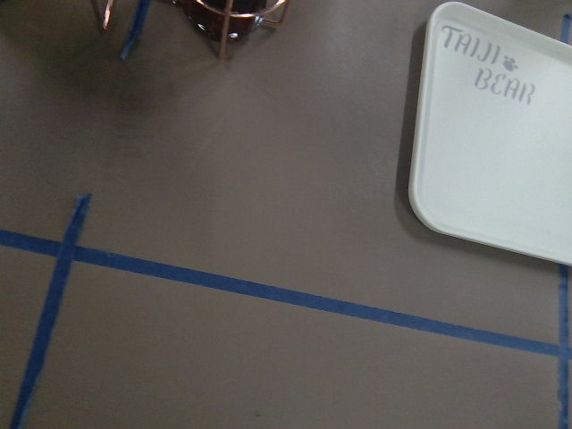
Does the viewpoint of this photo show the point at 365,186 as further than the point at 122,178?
Yes

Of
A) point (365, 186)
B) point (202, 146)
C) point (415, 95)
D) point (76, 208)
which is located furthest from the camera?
point (415, 95)

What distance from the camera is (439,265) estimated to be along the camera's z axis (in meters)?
0.350

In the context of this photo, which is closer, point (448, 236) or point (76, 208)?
point (76, 208)

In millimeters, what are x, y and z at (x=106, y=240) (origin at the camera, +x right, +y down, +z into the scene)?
(-126, 17, 292)

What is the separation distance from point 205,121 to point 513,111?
0.959ft

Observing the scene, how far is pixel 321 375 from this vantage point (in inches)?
12.16

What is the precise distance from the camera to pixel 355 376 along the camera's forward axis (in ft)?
1.034

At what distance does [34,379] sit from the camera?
266mm

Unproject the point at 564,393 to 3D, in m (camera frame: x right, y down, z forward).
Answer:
(0.242, 0.154, 0.358)

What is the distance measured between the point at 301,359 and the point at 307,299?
4.4 cm

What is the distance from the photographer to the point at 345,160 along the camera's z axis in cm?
34.7

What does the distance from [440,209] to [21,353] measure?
33.0 centimetres

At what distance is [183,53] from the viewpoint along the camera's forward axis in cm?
33.1

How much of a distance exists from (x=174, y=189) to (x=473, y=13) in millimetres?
336

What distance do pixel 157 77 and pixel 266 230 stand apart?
0.146 metres

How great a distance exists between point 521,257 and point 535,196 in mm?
61

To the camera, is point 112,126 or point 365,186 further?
point 365,186

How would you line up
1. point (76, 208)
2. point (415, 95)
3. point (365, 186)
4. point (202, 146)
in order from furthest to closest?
point (415, 95) > point (365, 186) > point (202, 146) > point (76, 208)

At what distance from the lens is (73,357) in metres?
0.274

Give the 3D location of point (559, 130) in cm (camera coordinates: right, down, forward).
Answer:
(26.9, -8.4, 40.6)

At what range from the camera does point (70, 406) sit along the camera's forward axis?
0.879 feet

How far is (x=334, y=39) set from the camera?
14.47 inches
